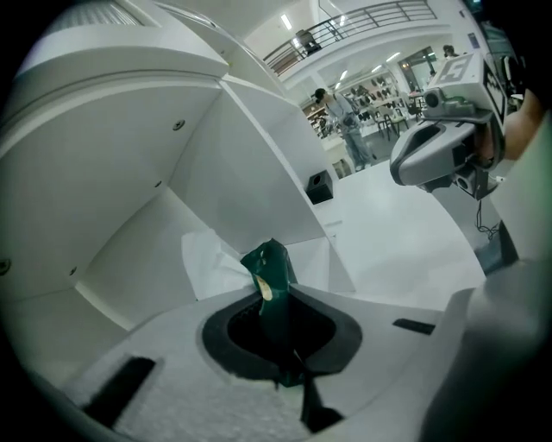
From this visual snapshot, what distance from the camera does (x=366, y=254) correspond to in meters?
0.37

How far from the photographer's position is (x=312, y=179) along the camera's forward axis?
0.77m

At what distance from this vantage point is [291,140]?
0.71 meters

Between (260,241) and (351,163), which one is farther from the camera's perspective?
(351,163)

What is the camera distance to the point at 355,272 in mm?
348

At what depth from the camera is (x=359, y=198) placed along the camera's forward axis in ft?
1.84

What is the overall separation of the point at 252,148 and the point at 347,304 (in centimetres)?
16.2

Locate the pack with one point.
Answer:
(268, 262)

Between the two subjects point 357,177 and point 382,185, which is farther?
point 357,177

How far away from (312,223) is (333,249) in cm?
7.0

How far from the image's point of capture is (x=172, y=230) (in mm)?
220

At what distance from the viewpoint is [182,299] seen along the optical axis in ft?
0.65

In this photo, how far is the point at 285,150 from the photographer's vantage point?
76.1cm

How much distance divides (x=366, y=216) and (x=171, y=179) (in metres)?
0.63

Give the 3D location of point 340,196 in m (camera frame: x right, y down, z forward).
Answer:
(0.347, -0.131, 0.656)

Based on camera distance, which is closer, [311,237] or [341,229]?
[311,237]

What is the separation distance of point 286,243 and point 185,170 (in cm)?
20.6

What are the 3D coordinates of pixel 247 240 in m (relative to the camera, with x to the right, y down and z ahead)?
(-0.055, 0.039, 0.251)
